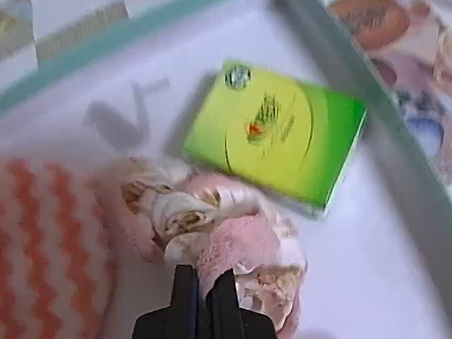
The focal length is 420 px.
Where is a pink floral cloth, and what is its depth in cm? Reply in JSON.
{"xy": [225, 232], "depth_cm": 12.9}
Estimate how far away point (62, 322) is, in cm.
15.9
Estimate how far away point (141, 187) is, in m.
0.153
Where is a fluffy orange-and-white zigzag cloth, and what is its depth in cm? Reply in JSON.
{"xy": [1, 253], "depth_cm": 15.9}
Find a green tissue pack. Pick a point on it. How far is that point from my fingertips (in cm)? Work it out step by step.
Where the fingertips would meet: at (201, 281), depth ≈ 12.9 cm
Green tissue pack: at (272, 137), depth ≈ 15.6 cm
Forward = object depth - fingertip depth = 15.6 - 12.9 = 2.7 cm
Right of the fingertips ≈ 2.7 cm
Down from the fingertips ≈ -4.8 cm
Straight-line distance = √(forward² + right² + down²) = √(2.7² + 2.7² + (-4.8)²) = 6.1 cm
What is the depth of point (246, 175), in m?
0.155
